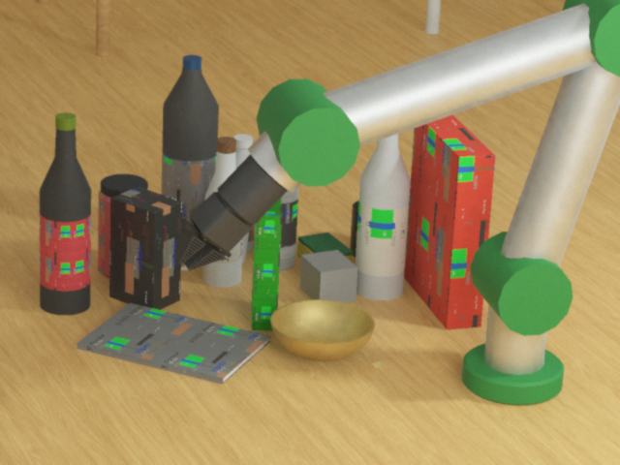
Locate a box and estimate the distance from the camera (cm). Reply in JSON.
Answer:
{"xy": [266, 267], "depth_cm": 323.1}

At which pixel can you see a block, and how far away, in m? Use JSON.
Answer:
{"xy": [328, 276], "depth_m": 3.344}

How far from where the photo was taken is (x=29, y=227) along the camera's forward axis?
141.54 inches

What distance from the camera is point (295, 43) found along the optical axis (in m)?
4.569

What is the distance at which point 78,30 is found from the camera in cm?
458.1

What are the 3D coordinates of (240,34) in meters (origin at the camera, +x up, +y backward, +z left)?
(0.413, -4.607, 0.144)

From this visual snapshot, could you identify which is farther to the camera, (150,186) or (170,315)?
(150,186)

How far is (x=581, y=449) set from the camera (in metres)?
2.971

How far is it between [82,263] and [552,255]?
2.327 feet

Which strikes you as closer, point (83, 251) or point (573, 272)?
point (83, 251)

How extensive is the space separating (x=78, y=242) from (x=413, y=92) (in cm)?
63.3

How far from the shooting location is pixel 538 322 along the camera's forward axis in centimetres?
304.6

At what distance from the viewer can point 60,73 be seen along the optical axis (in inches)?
170.14

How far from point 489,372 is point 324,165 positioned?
436 mm

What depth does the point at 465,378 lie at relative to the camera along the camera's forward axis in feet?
10.228

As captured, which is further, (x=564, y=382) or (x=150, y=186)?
(x=150, y=186)

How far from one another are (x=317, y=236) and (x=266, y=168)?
66.6 cm

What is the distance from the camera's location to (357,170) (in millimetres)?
3905

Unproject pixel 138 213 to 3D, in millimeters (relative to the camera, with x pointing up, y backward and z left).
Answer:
(28, -3267, 254)
